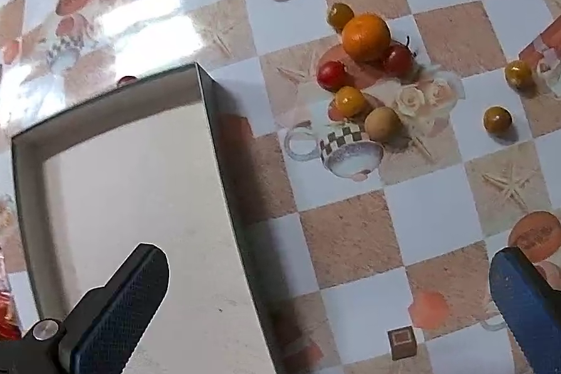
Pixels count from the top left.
To tow the large orange at pixel [366, 37] further from the centre of the photo, which side of it should the rope be tied to, right or left?
1. right
2. left
1
If the wrist turned the camera away from the shallow white dark-rimmed tray at pixel [122, 170], would it be turning right or left?
1. right
2. left
1
The shallow white dark-rimmed tray at pixel [122, 170] should sit in the middle of the final image. Adding canvas is not allowed, only trimming: which side, right or left?
1. left
2. right
2
